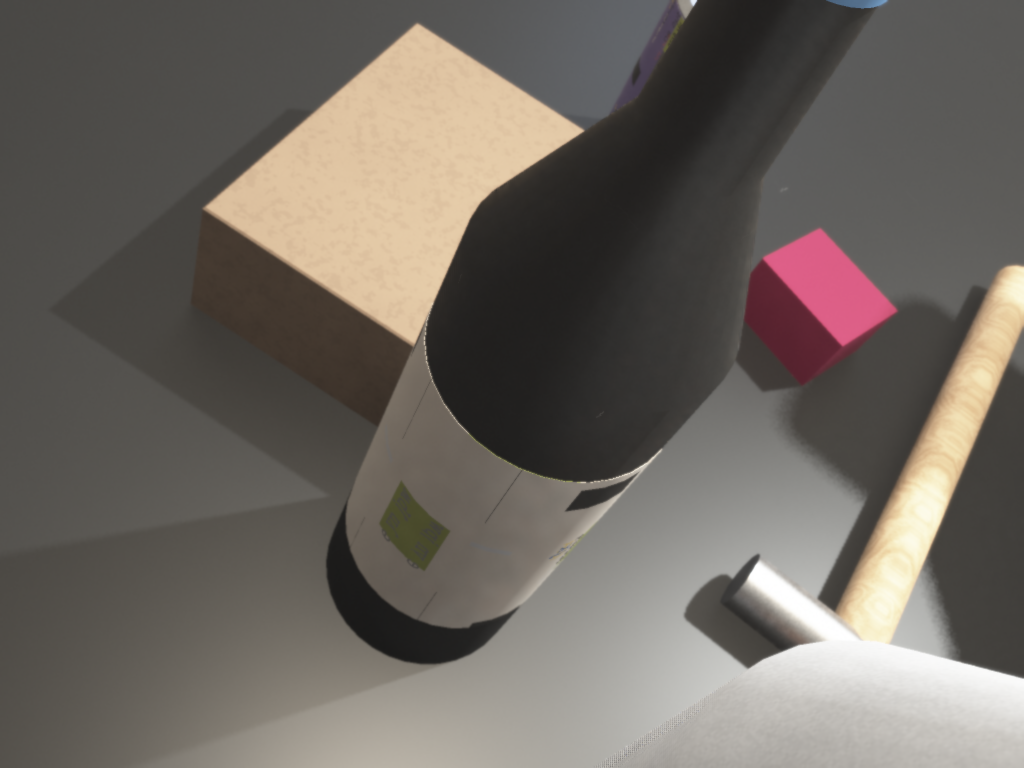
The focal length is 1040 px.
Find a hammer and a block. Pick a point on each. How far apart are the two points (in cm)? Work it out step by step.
Hammer: at (905, 505), depth ~ 48.0 cm
Block: at (813, 305), depth ~ 51.2 cm
Difference in the image plane ~ 10.0 cm
Depth difference = 51.2 - 48.0 = 3.2 cm
Total distance = sqrt(difference in the image plane**2 + depth difference**2) = sqrt(10.0**2 + 3.2**2) = 10.5 cm
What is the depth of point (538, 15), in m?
0.629
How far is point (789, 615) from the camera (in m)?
0.424
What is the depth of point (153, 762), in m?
0.341
